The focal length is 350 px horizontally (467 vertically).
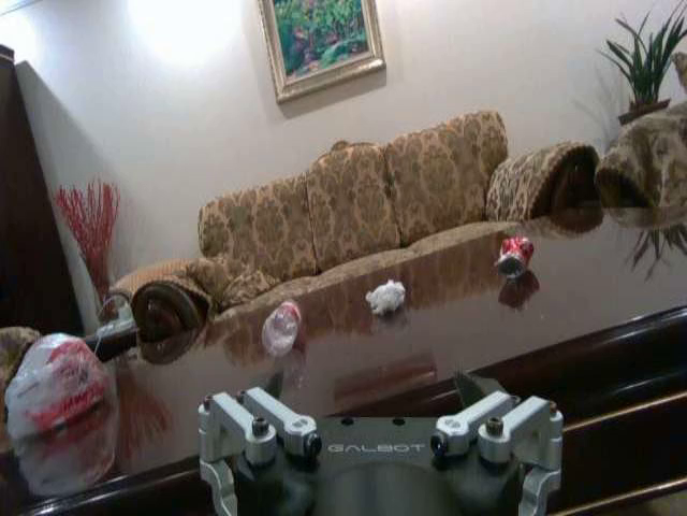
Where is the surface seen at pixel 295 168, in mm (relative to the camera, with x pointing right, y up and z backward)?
(-362, 510, -2484)

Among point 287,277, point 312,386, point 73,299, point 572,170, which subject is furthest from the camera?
point 73,299

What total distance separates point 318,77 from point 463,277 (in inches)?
77.72

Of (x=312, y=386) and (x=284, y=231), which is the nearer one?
(x=312, y=386)

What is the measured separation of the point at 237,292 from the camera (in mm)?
1804

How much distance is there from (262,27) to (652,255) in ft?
8.048

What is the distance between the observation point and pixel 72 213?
2.308m

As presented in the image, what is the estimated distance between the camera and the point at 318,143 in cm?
246.9

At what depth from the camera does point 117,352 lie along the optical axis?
5.708 feet

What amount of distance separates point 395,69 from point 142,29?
179.3 cm

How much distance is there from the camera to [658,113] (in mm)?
1319

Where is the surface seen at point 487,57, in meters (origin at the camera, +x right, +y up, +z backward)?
(0.974, 1.063, -2.380)

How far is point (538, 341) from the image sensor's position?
0.433 metres

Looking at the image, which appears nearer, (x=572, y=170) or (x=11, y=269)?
(x=572, y=170)

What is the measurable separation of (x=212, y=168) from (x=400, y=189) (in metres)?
1.364

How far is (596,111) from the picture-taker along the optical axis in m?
2.384

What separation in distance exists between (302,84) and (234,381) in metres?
2.116

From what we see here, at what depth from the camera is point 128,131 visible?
2496 mm

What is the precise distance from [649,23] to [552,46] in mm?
644

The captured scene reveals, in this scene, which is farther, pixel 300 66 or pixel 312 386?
pixel 300 66

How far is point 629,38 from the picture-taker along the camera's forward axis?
233.5 cm

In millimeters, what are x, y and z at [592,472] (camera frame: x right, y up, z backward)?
(329, -210, -460)

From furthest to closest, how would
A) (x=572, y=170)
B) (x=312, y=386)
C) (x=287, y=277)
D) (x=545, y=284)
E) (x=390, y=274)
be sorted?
(x=287, y=277) > (x=572, y=170) > (x=390, y=274) > (x=545, y=284) > (x=312, y=386)
